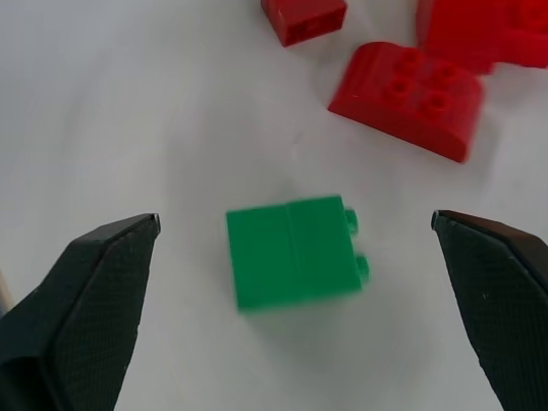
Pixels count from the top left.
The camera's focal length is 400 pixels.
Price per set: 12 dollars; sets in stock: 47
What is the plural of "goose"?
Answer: The plural of "goose" is "geese".
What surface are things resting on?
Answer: They are resting on a smooth, whitish surface.
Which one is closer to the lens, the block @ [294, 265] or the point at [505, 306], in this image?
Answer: point at [505, 306]
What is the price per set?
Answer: 12 dollars
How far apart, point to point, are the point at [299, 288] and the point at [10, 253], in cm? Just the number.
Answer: 11.8
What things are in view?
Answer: A green block, some red blocks and two dark gripper fingers are in view.
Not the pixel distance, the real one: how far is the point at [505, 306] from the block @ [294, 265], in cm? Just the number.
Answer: 6.1
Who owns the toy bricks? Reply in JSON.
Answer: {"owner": null, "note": "can't tell from the photo"}
